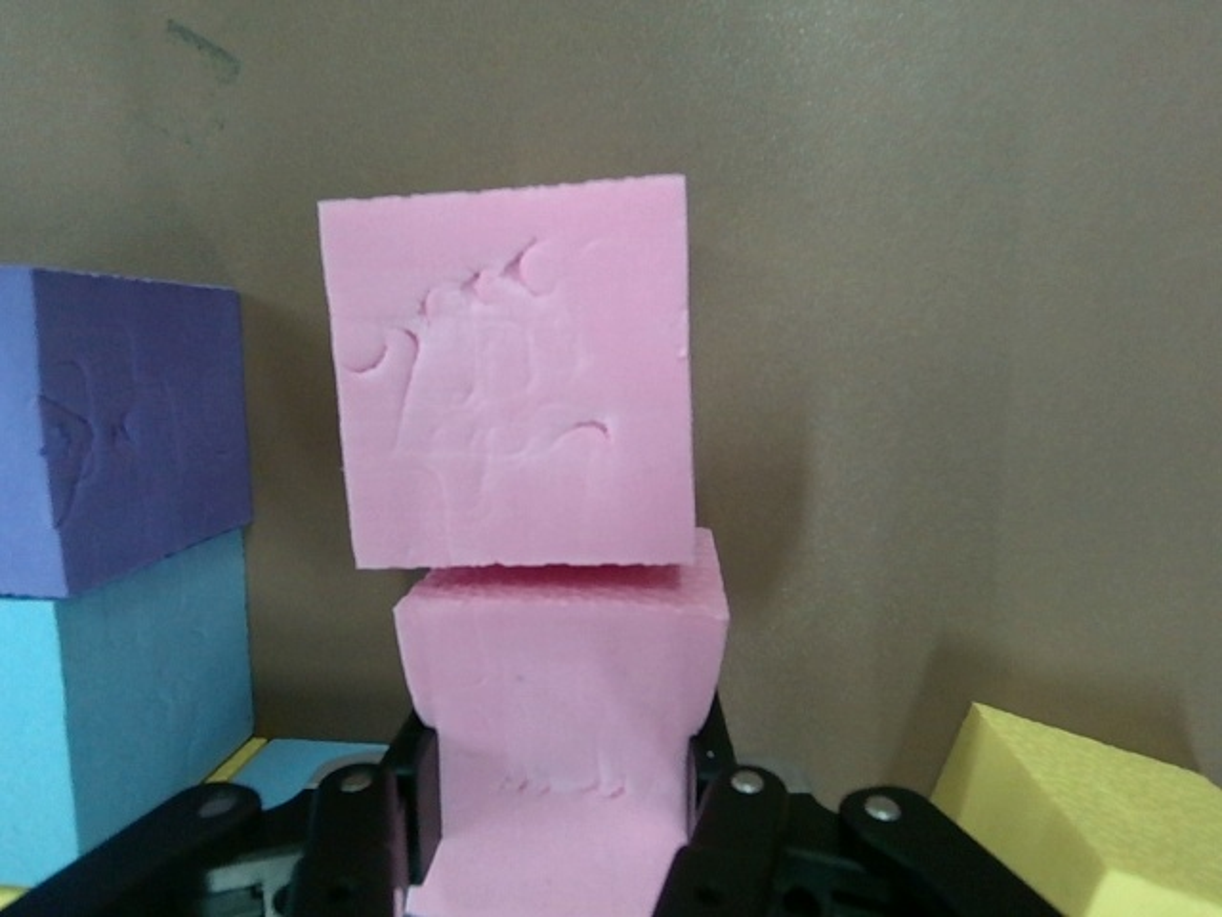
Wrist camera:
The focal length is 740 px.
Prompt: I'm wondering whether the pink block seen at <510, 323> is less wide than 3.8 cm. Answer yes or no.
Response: No

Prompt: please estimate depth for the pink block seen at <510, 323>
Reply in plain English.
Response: 11.5 cm.

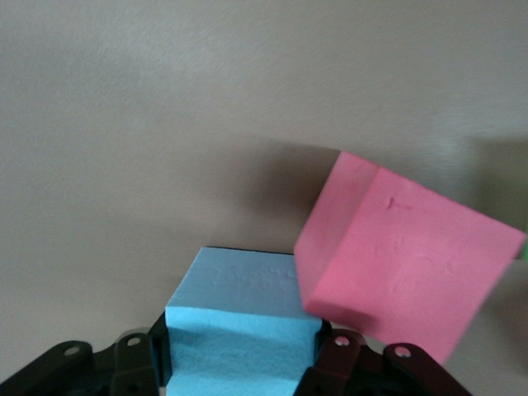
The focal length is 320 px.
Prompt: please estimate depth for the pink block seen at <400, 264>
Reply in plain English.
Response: 11.7 cm.

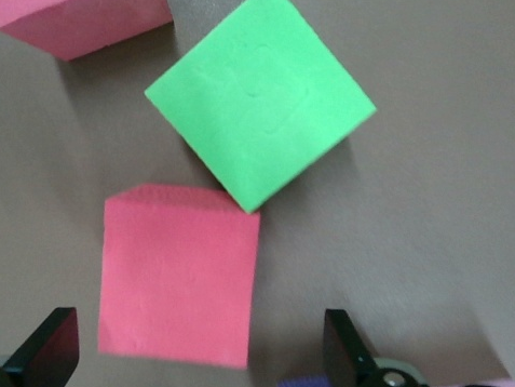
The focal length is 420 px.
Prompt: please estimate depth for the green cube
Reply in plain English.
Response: 15.1 cm.

